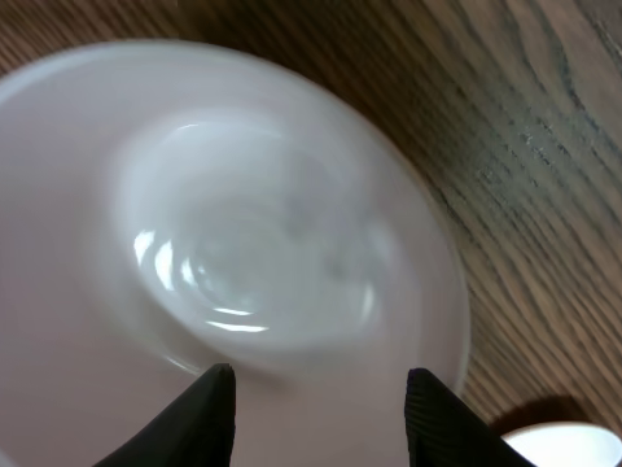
Of pixel (320,418) and pixel (429,22), the one with the larger depth is pixel (320,418).
The image puts pixel (415,122) at a depth of 118 millimeters.
Pixel (610,376) is at a depth of 132 millimeters.
